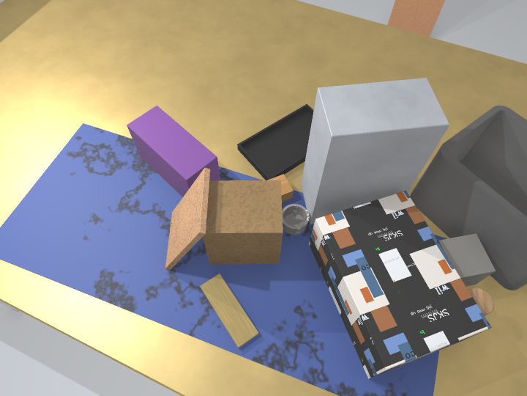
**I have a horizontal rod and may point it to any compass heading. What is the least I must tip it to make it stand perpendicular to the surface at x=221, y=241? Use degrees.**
Approx. 0 degrees.

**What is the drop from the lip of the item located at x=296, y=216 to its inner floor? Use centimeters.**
Approx. 1.8 cm.

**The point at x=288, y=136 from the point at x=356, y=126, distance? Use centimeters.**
Approx. 24.4 cm.

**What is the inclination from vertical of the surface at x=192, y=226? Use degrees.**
Approx. 28 degrees.

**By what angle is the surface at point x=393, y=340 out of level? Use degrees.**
Approx. 0 degrees.

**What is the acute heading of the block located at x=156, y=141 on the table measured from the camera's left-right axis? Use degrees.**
Approx. 45 degrees.

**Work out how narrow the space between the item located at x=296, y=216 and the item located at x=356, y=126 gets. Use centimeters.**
Approx. 0.3 cm.

